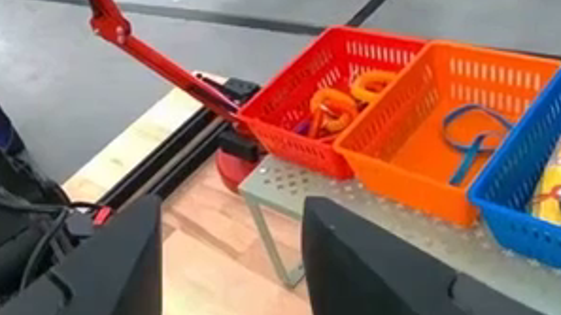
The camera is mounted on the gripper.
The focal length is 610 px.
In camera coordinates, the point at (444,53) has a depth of 0.56 meters.
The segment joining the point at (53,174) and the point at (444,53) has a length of 2.21 meters.
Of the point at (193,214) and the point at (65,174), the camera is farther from the point at (65,174).
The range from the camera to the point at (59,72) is 3.24 meters.
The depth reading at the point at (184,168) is 0.86 meters.
